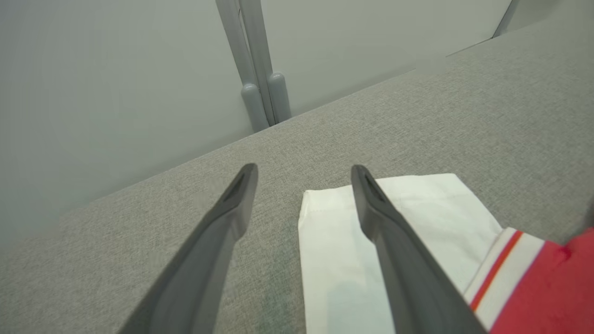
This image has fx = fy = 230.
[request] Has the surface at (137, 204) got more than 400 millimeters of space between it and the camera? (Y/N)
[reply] N
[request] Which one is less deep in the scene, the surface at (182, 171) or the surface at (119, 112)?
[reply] The surface at (182, 171)
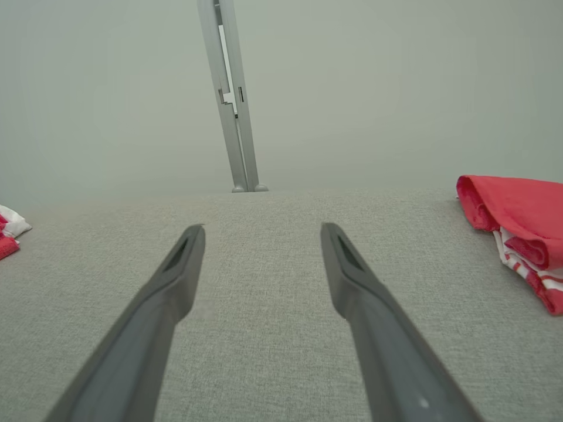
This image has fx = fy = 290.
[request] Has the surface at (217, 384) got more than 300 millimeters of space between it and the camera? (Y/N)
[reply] N
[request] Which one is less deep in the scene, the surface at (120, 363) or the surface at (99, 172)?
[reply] The surface at (120, 363)
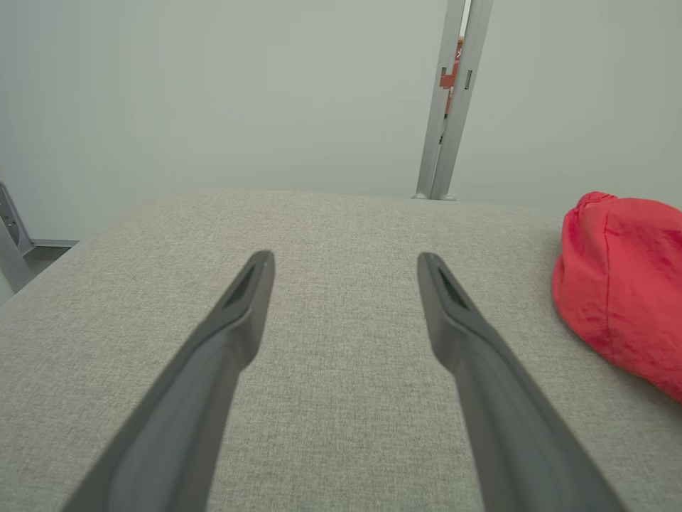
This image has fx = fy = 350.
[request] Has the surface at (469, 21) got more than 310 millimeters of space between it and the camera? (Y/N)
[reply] Y
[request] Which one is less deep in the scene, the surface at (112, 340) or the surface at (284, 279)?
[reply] The surface at (112, 340)
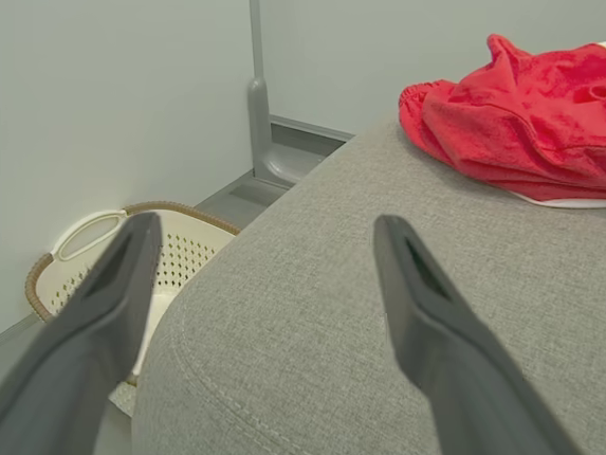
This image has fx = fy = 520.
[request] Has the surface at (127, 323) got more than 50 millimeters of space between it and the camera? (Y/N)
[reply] Y
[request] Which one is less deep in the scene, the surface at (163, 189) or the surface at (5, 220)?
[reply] The surface at (5, 220)
